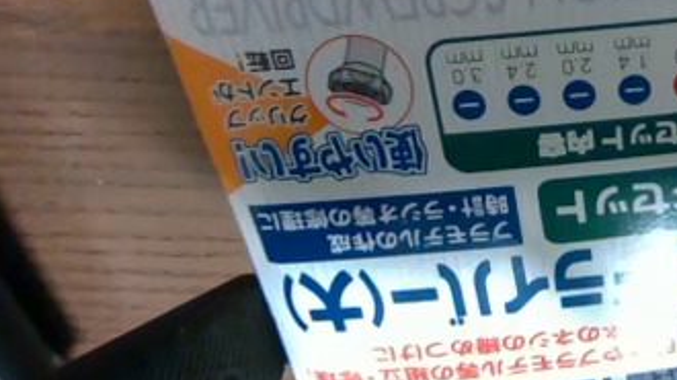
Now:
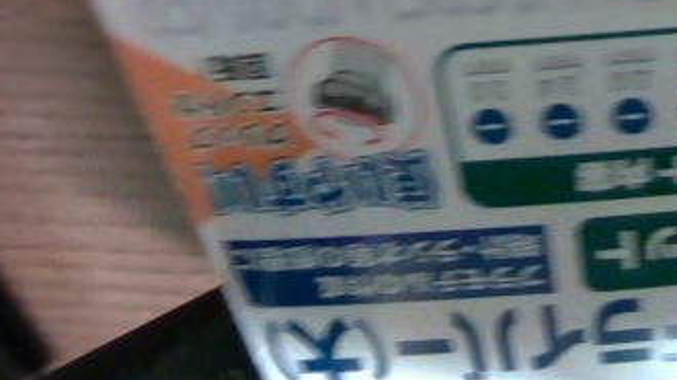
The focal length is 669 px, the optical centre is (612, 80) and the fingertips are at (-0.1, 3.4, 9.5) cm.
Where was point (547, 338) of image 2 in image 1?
[517, 285]
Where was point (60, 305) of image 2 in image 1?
[89, 287]
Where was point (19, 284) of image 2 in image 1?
[53, 269]
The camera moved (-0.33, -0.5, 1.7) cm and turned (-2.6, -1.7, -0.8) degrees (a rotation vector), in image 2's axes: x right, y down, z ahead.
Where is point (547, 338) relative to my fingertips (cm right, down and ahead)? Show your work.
Same point in image 1: (517, 285)
Lens distortion: small
With the camera's turn undone = (517, 285) rotated by (2.6, 1.7, 0.8) degrees = (536, 250)
Parallax in y = 250 - 338 = -88 px
Pixels from centre = 250 - 80 = 170 px
Depth = (focal length * move down - pixels from centre * move ahead) / parallax = (669 * (-0.5) - 170 * 1.7) / (-88) = (-334.5 - 289) / (-88) = -623.5 / (-88) = 7.1 cm
Right of the camera = (x - centre x) * depth / focal length = (547 - 612) * 7.1 / 669 = -0.7 cm
Down from the camera = (y - centre y) * depth / focal length = (338 - 80) * 7.1 / 669 = 2.7 cm
Offset = (right, down, depth) - fingertips = (-0.7, 2.7, 7.1) - (-0.1, 3.4, 9.5) = (-0.6, -0.7, -2.4) cm
Would the fingertips close on that exact spot? maybe
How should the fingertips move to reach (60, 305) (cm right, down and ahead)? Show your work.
Same point in image 1: (89, 287)
Lens distortion: small
With the camera's turn undone = (89, 287) rotated by (2.6, 1.7, 0.8) degrees = (124, 243)
Parallax in x = 124 - 60 = 64 px
Pixels from centre = 124 - 612 = -488 px
Depth = (focal length * move right - pixels from centre * move ahead) / parallax = (669 * (-0.33) - (-488) * 1.7) / 64 = (-220.77 - (-829.6)) / 64 = 608.83 / 64 = 9.5 cm
Right of the camera = (x - centre x) * depth / focal length = (60 - 612) * 9.5 / 669 = -7.8 cm
Down from the camera = (y - centre y) * depth / focal length = (305 - 80) * 9.5 / 669 = 3.2 cm
Offset = (right, down, depth) - fingertips = (-7.8, 3.2, 9.5) - (-0.1, 3.4, 9.5) = (-7.7, -0.2, 0.0) cm
Would the fingertips close on that exact spot? no
